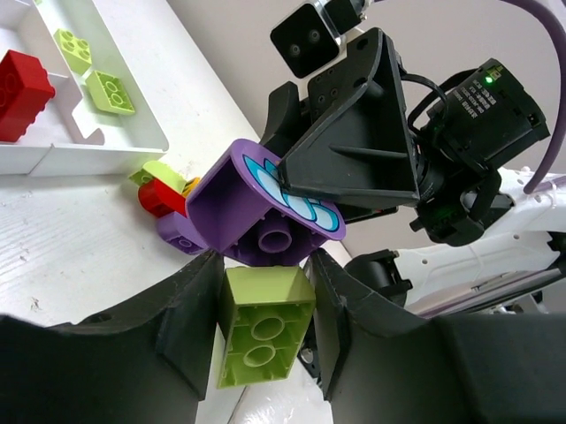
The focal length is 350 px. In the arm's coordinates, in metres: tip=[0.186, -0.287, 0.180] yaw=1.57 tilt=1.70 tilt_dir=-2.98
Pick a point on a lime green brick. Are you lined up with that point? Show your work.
Lime green brick: pixel (266, 302)
Where the gripper would land if lowered straight down: (271, 254)
Gap right in the image ~ -0.008 m
Gap up in the image ~ -0.033 m
Image right, in the arm's axes = (cos(yaw), sin(yaw)) = (cos(1.57), sin(1.57)) = (0.001, 1.000)
Image up, in the arm's axes = (-sin(yaw), cos(yaw)) = (-1.000, 0.001)
Move = gap right * image right + gap up * image up = -0.008 * (0.001, 1.000) + (-0.033) * (-1.000, 0.001) = (0.033, -0.008) m
Goal = tip + move = (0.186, -0.287) + (0.033, -0.008) = (0.219, -0.295) m
Distance to move = sqrt(0.033**2 + (-0.008)**2) = 0.034 m
Lined up (within 0.02 m)? 0.034 >= 0.02, so no
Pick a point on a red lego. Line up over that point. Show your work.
Red lego: pixel (26, 90)
Where the gripper would land if lowered straight down: (271, 254)
Gap right in the image ~ -0.131 m
Gap up in the image ~ 0.130 m
Image right, in the arm's axes = (cos(yaw), sin(yaw)) = (cos(1.57), sin(1.57)) = (0.001, 1.000)
Image up, in the arm's axes = (-sin(yaw), cos(yaw)) = (-1.000, 0.001)
Move = gap right * image right + gap up * image up = -0.131 * (0.001, 1.000) + 0.130 * (-1.000, 0.001) = (-0.130, -0.131) m
Goal = tip + move = (0.186, -0.287) + (-0.130, -0.131) = (0.056, -0.418) m
Distance to move = sqrt((-0.130)**2 + (-0.131)**2) = 0.185 m
Already lined up (within 0.02 m)? 0.185 >= 0.02, so no
